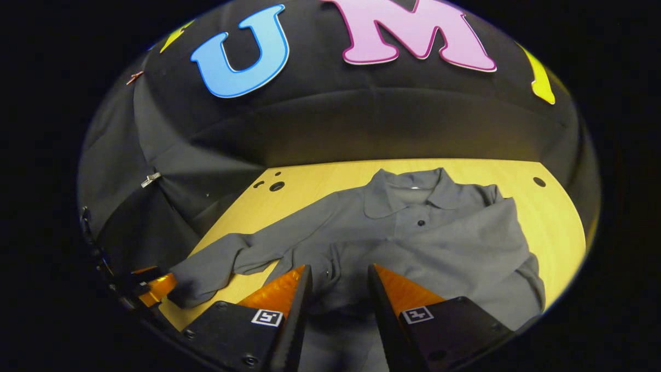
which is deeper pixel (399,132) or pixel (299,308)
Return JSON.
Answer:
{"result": "pixel (399,132)"}
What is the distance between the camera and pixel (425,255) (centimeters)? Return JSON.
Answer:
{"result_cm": 22.4}
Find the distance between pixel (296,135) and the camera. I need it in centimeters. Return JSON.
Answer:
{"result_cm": 51.0}
